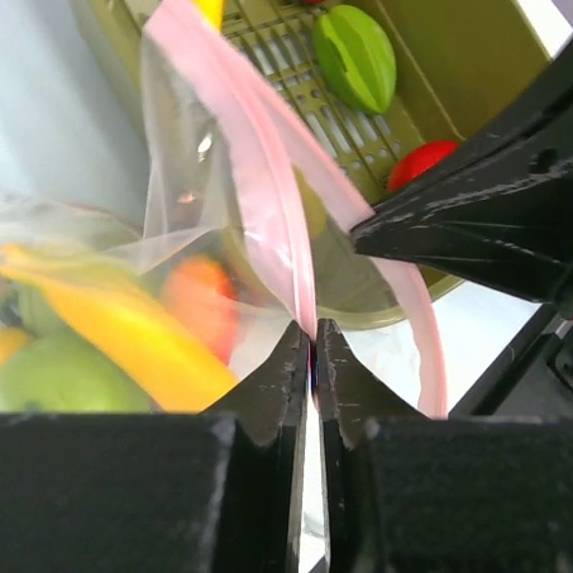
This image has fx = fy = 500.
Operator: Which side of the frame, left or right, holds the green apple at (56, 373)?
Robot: left
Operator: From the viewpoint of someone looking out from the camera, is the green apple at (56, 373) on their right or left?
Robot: left
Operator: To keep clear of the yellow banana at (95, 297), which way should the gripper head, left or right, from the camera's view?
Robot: right
